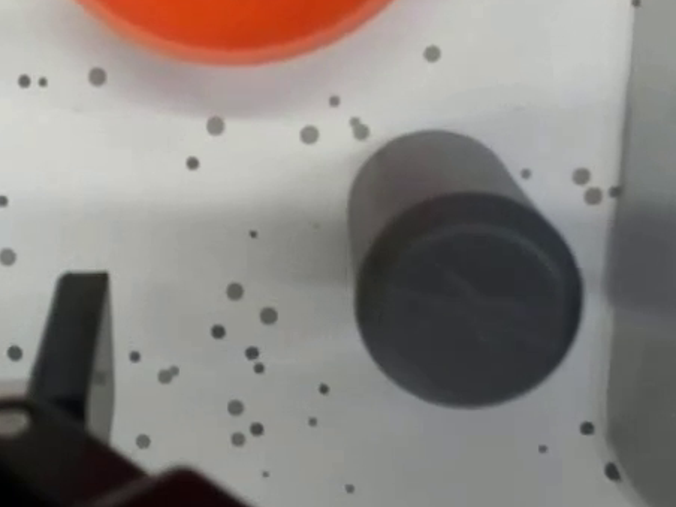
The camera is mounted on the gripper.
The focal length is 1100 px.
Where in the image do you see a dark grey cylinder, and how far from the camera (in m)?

(467, 290), 0.134 m

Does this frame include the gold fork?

no

